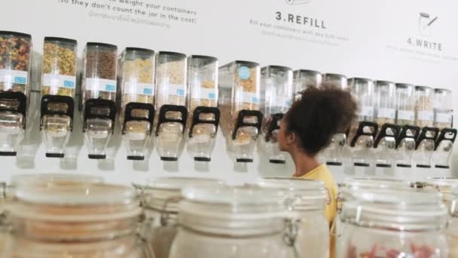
Question: The bulk food dispenser located at <58, 93>, length end to end? I need it in m.
Answer: roughly 0.59 metres

Question: Looking at the picture, what's the actual width of the bulk food dispenser located at <58, 93>? I need it in m.
Answer: roughly 0.16 metres

Question: Please determine how far apart the white label on dispenser located at <59, 81> and the bulk food dispenser located at <58, 93> are. I need it in m.
Answer: roughly 0.06 metres

Question: What's the depth of the bulk food dispenser located at <58, 93> in this frame? I need it in m.
Answer: roughly 3.53 metres

Question: how long is the white label on dispenser located at <59, 81> actually, not in the image
I need it in m.
Answer: roughly 0.16 metres

